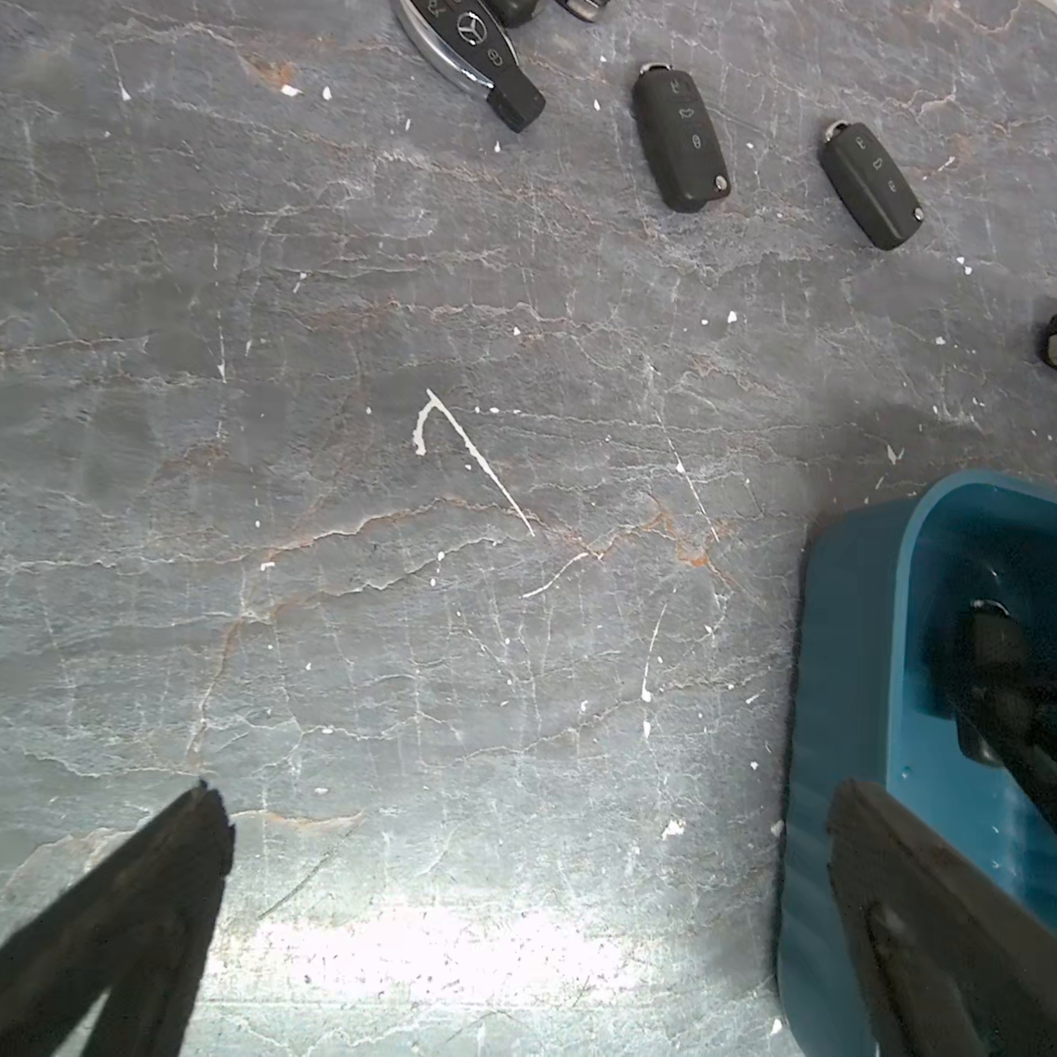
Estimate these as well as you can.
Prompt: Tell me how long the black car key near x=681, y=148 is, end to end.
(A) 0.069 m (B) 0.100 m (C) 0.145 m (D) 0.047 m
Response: A

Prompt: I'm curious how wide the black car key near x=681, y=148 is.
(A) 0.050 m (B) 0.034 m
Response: B

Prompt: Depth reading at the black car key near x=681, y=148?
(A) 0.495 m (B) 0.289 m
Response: B

